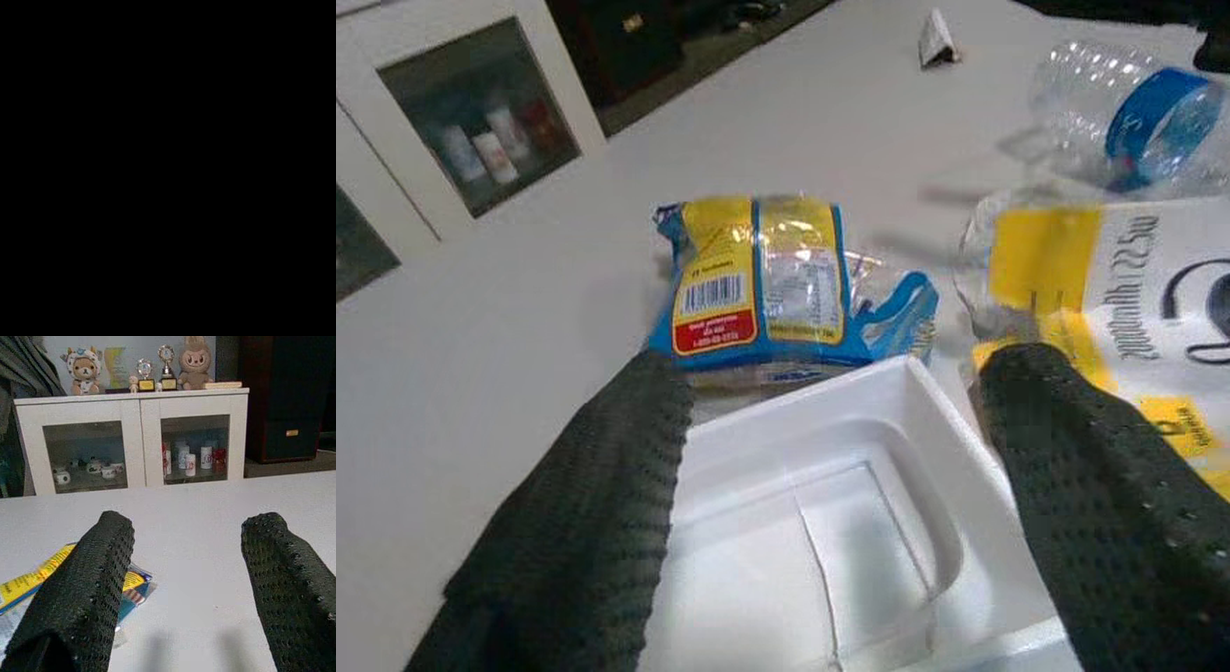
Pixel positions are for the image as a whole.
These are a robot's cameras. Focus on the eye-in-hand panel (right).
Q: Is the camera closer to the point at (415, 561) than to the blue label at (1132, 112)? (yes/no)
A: Yes.
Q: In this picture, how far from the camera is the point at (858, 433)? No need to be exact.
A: Approximately 21 cm.
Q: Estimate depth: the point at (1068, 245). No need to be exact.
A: The point at (1068, 245) sits about 20 cm away.
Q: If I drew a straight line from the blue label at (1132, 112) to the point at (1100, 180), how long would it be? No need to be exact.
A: Just about 4 cm.
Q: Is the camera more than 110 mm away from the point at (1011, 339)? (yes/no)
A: Yes.
